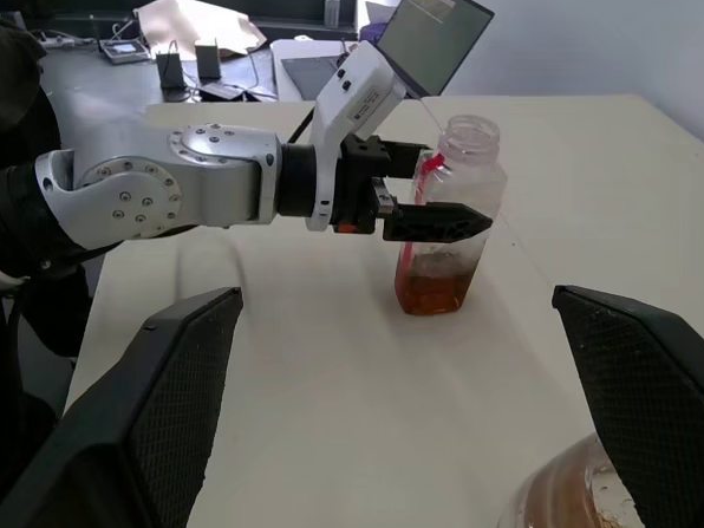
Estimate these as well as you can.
How far is the surface at (663, 416) to the surface at (373, 56) in inches? Reply in plain English. The distance is about 9.1 inches.
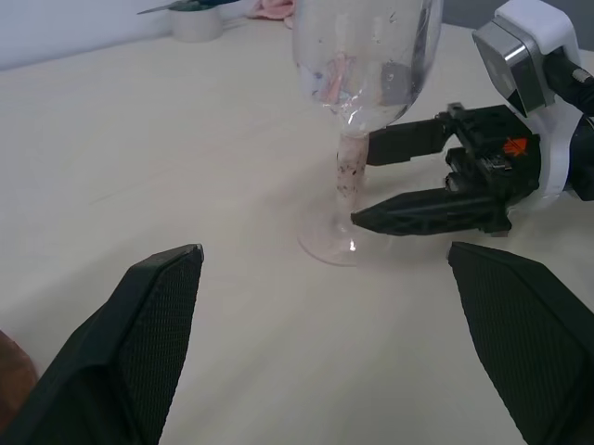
How far is the surface at (415, 41) to the surface at (550, 250) in inches? Reply in plain English. The distance is about 6.9 inches.
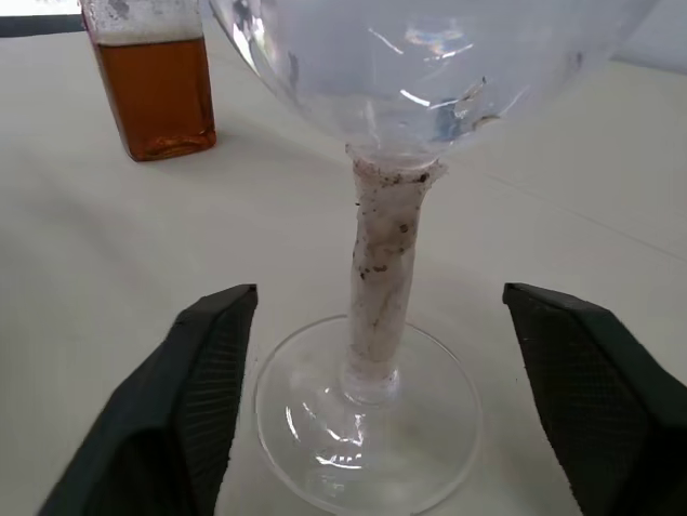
How far is the surface at (225, 423) to the surface at (360, 304) in inches? Reply in plain English. The distance is about 1.6 inches.
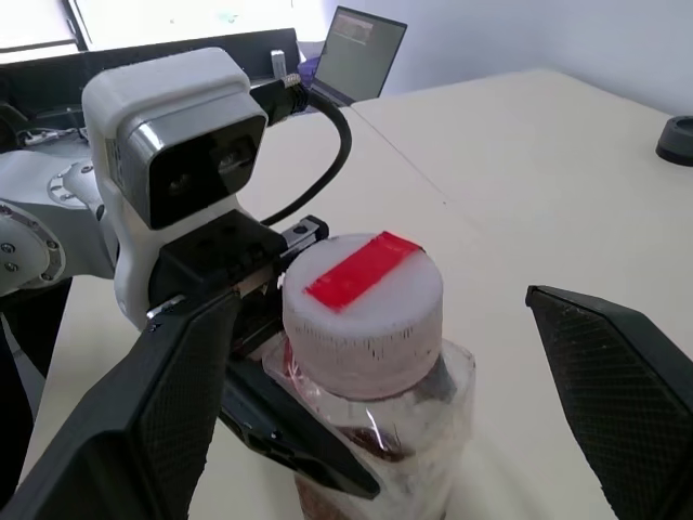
How far is the surface at (360, 311) to the surface at (22, 234) in inches? Reply in plain English. The distance is about 7.5 inches.
